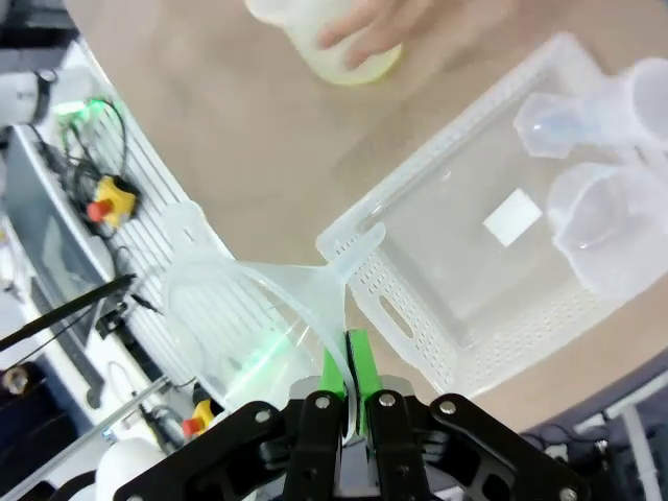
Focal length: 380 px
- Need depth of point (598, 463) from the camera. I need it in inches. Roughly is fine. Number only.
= 47
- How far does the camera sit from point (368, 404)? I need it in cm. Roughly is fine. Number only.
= 10
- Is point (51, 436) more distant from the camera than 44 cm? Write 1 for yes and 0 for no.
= 1
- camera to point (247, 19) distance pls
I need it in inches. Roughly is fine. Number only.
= 15
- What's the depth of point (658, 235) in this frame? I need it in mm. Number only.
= 273
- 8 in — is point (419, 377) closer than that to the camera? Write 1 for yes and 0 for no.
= 0
